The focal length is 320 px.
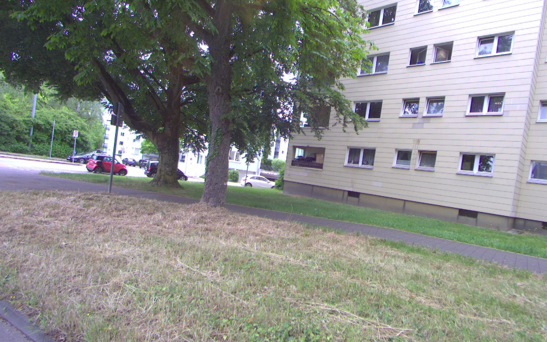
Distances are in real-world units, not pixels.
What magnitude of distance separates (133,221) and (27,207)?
2142 mm

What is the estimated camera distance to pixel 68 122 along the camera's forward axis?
4151 cm

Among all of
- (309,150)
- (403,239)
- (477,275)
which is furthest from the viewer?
(309,150)

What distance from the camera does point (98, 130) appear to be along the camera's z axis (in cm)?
4751

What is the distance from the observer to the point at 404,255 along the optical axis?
5.69 metres

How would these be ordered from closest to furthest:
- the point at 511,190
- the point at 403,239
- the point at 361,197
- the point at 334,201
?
the point at 403,239, the point at 511,190, the point at 361,197, the point at 334,201

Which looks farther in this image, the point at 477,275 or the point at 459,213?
the point at 459,213

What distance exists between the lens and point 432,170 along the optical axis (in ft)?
51.5

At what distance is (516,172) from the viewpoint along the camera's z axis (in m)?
13.1

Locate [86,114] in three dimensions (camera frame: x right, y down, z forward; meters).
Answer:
(-26.41, -7.61, 47.14)

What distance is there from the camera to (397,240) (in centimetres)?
754

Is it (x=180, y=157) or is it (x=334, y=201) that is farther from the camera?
(x=334, y=201)

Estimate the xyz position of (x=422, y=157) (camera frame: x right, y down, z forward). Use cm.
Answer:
(778, -68, 1636)

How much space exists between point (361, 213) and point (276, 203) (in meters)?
4.00

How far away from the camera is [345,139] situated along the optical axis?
1939 cm

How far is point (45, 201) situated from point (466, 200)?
615 inches

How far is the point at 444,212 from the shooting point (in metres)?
15.0

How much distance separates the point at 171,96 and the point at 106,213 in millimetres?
10577

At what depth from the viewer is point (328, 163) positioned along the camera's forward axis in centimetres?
2008

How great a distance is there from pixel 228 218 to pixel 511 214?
12.6 metres

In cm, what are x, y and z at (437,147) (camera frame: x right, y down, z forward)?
(814, -112, 1550)

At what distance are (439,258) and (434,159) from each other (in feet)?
36.8

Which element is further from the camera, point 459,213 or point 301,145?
point 301,145
